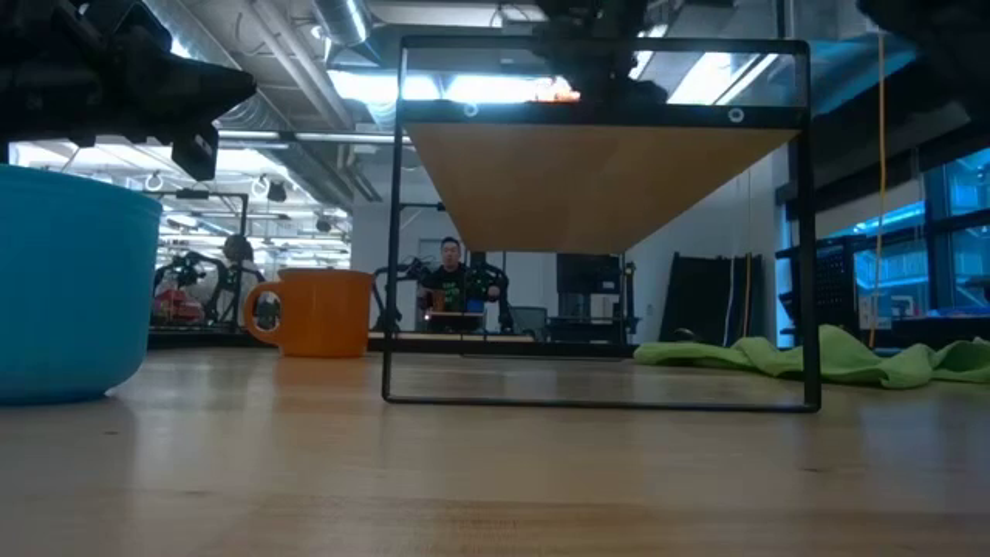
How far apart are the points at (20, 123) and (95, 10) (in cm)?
10.1
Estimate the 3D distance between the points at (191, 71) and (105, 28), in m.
0.074
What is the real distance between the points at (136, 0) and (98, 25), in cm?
3.8
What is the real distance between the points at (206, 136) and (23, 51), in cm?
13.3
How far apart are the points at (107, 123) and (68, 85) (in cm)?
3.1
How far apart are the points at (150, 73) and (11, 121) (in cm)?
10.8
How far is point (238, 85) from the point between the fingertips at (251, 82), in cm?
1.2
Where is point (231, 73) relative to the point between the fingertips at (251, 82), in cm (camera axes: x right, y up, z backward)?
-1.1, 0.4, 0.8
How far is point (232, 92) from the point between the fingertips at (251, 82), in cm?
1.6
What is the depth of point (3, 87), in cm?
35.9
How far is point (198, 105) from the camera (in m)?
0.392
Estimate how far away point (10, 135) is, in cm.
38.2
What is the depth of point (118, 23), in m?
0.385
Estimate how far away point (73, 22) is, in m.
0.321
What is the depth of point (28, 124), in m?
0.373
